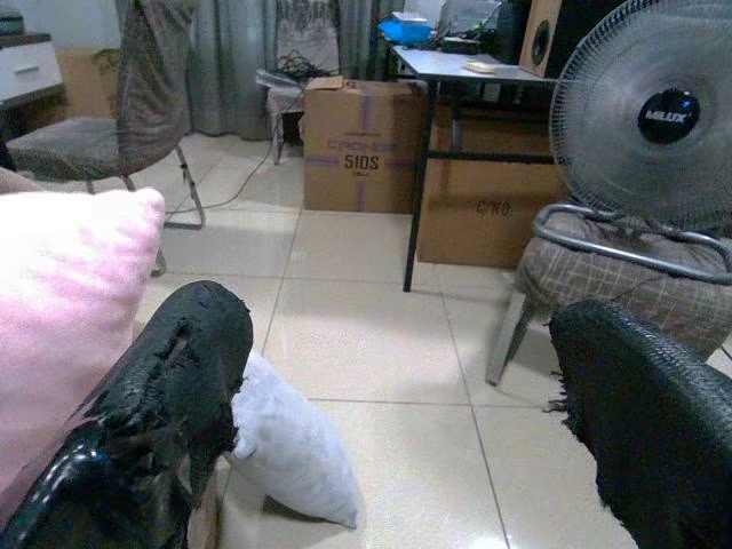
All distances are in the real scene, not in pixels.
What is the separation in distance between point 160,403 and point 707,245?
129.0cm

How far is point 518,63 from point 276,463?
136.6 cm

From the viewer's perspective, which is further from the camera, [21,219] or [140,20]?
[140,20]

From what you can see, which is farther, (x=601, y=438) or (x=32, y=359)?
(x=32, y=359)

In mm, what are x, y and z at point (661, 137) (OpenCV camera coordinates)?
(558, -252, 872)

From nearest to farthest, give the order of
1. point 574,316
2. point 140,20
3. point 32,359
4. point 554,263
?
1. point 574,316
2. point 32,359
3. point 554,263
4. point 140,20

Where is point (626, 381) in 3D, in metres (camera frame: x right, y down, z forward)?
(0.042, 0.018, 0.075)

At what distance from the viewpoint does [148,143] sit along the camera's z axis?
1.440 metres

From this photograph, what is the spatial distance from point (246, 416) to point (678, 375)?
65.6 centimetres

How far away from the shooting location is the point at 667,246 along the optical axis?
1.056 metres

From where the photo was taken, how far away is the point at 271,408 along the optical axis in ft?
2.318

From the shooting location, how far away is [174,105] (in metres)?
1.497

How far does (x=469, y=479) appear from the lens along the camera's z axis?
98.9cm

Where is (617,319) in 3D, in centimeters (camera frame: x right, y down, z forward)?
(4.5, 0.9, 8.2)

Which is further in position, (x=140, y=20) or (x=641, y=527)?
(x=140, y=20)

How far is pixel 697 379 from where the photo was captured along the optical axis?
0.066 metres

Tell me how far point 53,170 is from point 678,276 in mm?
1686

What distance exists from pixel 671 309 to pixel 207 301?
102.3cm

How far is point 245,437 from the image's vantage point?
0.641m

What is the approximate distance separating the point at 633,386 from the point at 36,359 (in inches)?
10.81

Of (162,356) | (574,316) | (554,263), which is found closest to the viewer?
(162,356)

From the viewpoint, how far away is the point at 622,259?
0.966m

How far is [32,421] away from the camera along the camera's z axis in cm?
24.5
